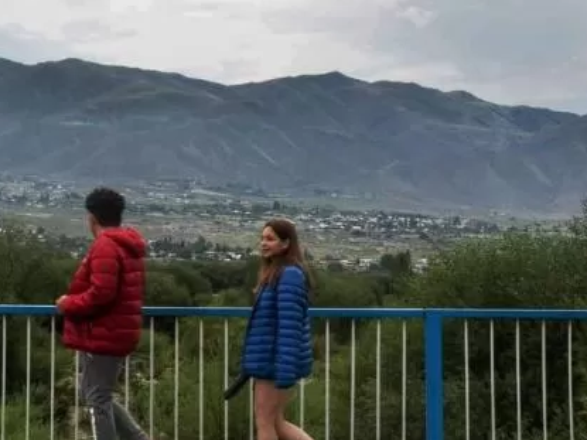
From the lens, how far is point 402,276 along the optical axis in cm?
5885

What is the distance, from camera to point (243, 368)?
21.9ft

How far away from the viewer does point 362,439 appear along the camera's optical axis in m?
14.8

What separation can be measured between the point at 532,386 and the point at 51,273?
51795 millimetres

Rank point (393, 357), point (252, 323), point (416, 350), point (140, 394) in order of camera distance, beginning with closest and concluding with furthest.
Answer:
point (252, 323), point (140, 394), point (416, 350), point (393, 357)

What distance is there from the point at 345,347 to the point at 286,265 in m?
2.85

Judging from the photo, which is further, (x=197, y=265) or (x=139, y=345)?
(x=197, y=265)

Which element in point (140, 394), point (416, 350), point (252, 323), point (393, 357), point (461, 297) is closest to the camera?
point (252, 323)

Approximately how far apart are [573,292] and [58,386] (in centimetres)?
4524

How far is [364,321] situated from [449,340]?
305 cm

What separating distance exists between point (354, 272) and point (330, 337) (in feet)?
153

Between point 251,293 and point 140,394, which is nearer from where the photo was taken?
point 251,293

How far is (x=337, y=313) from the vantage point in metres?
7.58

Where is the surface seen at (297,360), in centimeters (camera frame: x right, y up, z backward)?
(2, -77, -663)

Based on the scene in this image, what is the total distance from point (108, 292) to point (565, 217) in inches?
2169

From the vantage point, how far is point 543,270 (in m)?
54.0

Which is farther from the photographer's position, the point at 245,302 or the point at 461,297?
the point at 461,297

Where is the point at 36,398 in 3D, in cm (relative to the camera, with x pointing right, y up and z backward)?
(-208, -144, -958)

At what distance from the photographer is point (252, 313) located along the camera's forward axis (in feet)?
22.3

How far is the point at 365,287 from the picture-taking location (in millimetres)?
50756

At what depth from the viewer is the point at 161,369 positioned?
28.2ft

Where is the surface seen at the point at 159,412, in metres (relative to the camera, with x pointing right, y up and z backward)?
(-0.98, -1.40, -8.71)

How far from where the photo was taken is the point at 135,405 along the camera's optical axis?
9.07 m
